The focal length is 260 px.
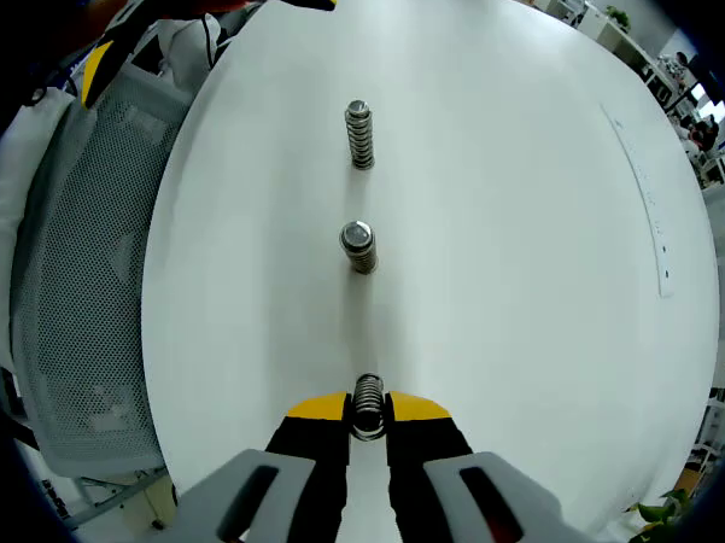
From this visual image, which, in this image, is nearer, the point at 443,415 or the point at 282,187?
the point at 443,415

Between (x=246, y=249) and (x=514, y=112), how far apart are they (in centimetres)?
27.4

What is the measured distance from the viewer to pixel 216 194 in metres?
0.183

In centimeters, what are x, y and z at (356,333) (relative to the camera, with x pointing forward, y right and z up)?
(15.9, -0.4, -4.0)

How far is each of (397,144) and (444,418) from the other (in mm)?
184

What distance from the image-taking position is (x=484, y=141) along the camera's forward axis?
178 millimetres

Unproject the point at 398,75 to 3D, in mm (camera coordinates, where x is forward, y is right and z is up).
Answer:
(195, 34, 195)

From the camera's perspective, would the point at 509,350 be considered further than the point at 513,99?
No

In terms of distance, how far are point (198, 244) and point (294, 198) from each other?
0.090 m

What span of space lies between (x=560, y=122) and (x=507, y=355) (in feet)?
0.838

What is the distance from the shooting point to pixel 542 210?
165 millimetres

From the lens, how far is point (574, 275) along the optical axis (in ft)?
0.508

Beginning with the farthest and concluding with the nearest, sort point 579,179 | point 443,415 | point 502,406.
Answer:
point 579,179 → point 502,406 → point 443,415

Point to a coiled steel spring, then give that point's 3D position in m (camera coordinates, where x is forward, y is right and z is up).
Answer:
(368, 401), at (0.105, 0.002, -0.059)

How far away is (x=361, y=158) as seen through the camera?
164mm

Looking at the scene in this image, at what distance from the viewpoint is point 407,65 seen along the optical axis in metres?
0.198

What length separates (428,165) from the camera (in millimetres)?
176

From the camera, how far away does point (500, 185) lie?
0.559 ft
